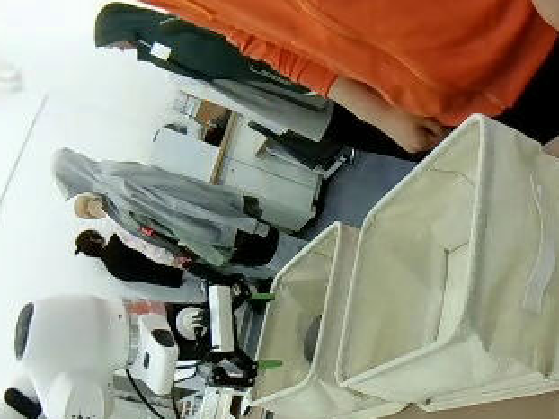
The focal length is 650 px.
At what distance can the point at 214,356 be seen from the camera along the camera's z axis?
0.773 meters

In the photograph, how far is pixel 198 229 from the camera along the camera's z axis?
2775 mm

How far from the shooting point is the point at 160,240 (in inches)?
116.29

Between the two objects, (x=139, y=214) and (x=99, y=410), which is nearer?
(x=99, y=410)

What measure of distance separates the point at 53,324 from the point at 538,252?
0.525m

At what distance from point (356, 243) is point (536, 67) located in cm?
34.7

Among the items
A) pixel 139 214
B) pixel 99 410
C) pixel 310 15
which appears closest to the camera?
pixel 99 410

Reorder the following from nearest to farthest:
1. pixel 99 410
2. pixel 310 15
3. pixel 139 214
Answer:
pixel 99 410 → pixel 310 15 → pixel 139 214

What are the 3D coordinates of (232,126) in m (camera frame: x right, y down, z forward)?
(-0.334, -0.580, 4.559)

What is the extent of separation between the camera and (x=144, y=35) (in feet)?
8.456

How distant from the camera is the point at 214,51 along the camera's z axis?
231.7 centimetres

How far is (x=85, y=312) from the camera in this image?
732 mm

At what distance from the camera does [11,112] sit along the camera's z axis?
603.8 centimetres

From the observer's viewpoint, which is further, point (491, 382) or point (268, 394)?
point (268, 394)

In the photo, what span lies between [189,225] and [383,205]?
2071 millimetres

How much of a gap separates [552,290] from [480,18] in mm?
424

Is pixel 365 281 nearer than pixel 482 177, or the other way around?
pixel 482 177

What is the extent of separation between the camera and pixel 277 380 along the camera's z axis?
0.996 meters

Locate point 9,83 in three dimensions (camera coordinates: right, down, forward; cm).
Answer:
(-262.9, -126.4, 594.7)

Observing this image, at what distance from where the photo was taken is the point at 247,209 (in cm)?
279.3

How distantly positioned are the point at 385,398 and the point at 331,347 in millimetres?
90

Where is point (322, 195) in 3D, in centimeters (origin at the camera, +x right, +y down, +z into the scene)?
(27.8, -9.5, 426.4)

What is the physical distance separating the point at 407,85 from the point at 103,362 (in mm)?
545
